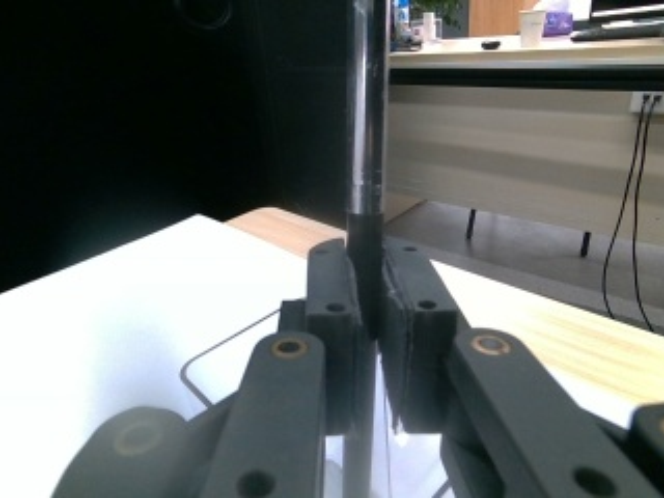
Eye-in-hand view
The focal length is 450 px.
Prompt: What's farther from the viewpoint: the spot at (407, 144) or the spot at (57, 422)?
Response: The spot at (407, 144).

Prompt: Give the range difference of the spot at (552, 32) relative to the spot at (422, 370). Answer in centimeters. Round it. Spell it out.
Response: One hundred forty-one centimetres.

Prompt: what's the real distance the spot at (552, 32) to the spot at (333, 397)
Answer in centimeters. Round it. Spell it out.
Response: One hundred seventy-five centimetres.

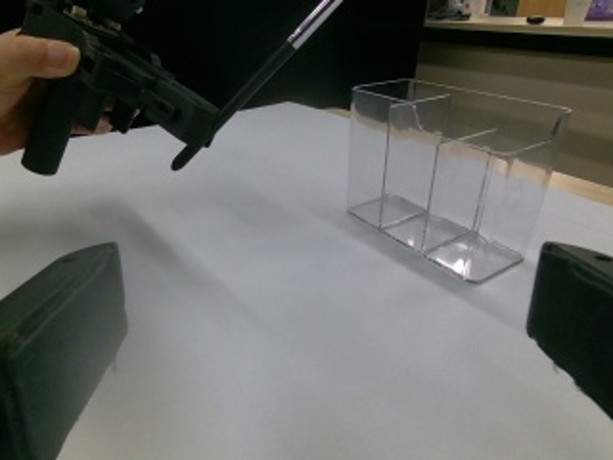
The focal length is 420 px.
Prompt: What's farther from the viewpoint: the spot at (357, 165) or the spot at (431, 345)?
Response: The spot at (357, 165).

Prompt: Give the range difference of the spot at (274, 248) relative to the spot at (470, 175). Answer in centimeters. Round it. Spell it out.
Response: Six centimetres.

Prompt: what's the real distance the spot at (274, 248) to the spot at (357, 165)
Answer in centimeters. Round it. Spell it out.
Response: Nine centimetres.

